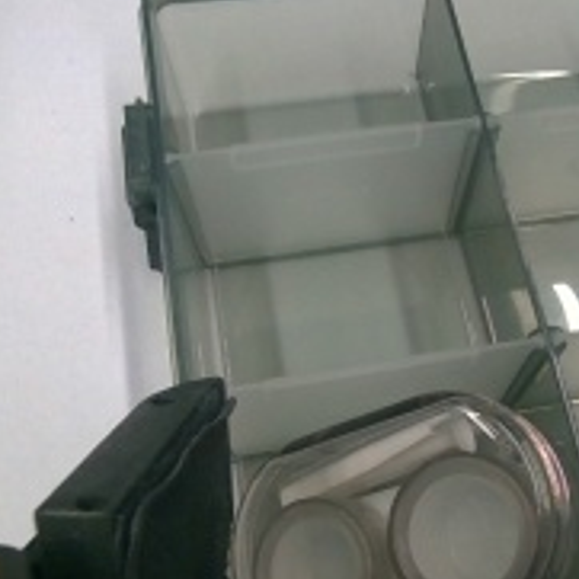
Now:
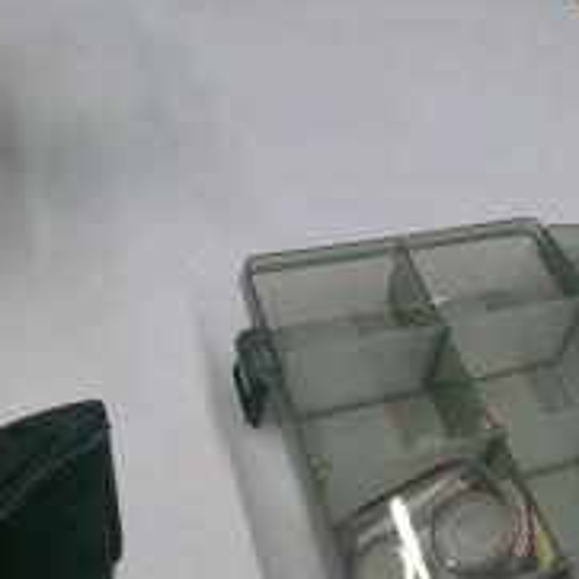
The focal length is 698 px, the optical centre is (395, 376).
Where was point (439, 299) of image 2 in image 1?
[502, 75]
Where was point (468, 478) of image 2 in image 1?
[470, 429]
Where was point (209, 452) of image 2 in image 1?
[90, 306]
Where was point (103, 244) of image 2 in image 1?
out of view
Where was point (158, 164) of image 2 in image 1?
out of view
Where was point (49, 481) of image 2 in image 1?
on the gripper
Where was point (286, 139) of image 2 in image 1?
out of view
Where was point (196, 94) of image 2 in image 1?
out of view
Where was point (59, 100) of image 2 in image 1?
out of view
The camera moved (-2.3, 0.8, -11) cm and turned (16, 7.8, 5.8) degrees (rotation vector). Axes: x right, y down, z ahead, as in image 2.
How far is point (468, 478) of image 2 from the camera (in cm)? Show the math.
Match in image 1: (470, 429)
Lens distortion: small
With the camera's turn undone = (470, 429) rotated by (-16, -7.8, -5.8) degrees = (391, 630)
Shift in y = 630 − 478 = 152 px
Pixels from centre = 630 − 376 = 254 px
Depth = (focal length × move down − pixels from centre × move ahead) / shift = (698 × 0.8 − 254 × (-11)) / 152 = (558.4 − (-2794)) / 152 = 3352.4 / 152 = 22.1 cm
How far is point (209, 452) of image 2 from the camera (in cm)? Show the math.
Match in image 1: (90, 306)
Lens distortion: small
With the camera's turn undone = (90, 306) rotated by (-16, -7.8, -5.8) degrees = (-34, 544)
Shift in x = -34 − 209 = -243 px
Pixels from centre = -34 − 395 = -429 px
Depth = (focal length × move right − pixels from centre × move ahead) / shift = (698 × (-2.3) − (-429) × (-11)) / (-243) = (-1605.4 − 4719) / (-243) = -6324.4 / (-243) = 26.0 cm
